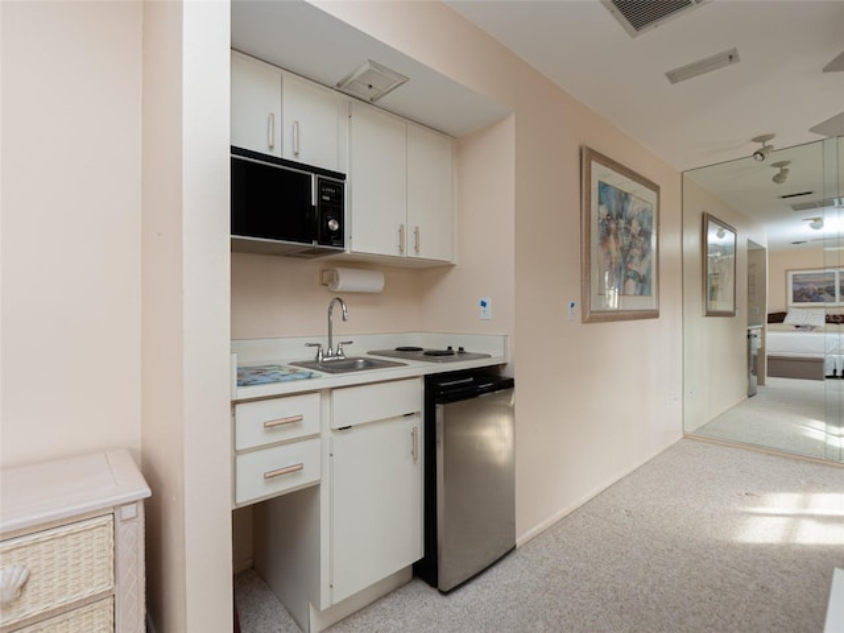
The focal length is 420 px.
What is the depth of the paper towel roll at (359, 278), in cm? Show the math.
Edge pixels: (326, 282), (384, 285)
Real span ~ 30.9 cm
Span in the image = sqrt((384 - 326)**2 + (285 - 282)**2) = 58 px
Distance = focal length * real span / span in the image = 420 * 30.9 / 58 = 223.8 cm
